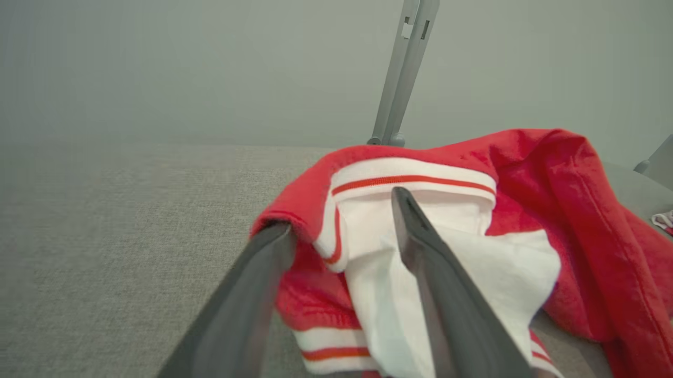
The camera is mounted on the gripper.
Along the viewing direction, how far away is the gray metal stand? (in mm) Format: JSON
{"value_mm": 503}
